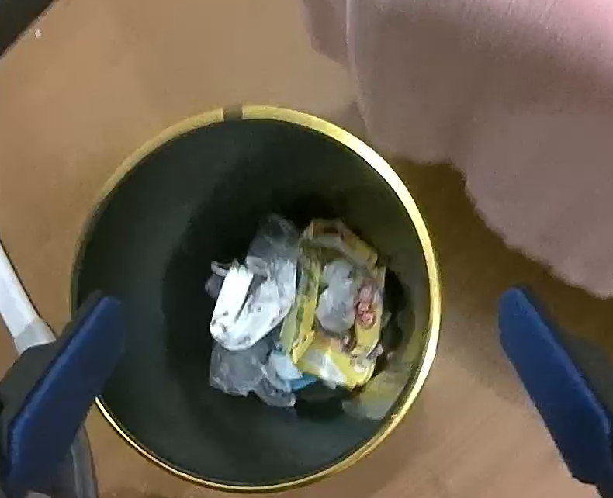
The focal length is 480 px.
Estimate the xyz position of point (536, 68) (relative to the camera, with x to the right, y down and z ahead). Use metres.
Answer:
(0.090, -0.067, 0.159)

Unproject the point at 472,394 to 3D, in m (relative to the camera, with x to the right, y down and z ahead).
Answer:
(0.173, 0.160, 0.472)

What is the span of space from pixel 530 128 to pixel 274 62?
0.46 metres

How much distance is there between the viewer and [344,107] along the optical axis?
555 millimetres

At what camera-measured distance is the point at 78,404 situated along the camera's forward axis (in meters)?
0.09

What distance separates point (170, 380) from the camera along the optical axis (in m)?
0.38

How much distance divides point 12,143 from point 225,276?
0.48 meters

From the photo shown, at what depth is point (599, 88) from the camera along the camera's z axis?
0.461ft

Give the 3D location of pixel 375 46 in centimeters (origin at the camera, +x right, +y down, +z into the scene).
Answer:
(3.8, -10.9, 24.1)

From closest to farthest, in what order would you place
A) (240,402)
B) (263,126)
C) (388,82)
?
(388,82) → (263,126) → (240,402)

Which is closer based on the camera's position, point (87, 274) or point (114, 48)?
point (87, 274)

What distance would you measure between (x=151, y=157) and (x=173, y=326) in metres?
0.17

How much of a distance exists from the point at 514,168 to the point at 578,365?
0.17 m

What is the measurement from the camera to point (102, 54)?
0.64 m

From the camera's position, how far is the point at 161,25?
0.63m

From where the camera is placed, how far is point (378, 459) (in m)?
0.48

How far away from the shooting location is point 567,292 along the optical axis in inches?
18.34

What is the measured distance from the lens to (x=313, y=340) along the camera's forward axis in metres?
0.46

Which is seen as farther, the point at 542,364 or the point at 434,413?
the point at 434,413

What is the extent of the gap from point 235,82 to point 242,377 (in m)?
0.37

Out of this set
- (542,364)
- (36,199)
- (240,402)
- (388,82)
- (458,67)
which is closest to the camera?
(542,364)

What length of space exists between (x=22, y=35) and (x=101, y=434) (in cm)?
69.0

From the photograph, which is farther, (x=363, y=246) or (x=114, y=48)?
(x=114, y=48)
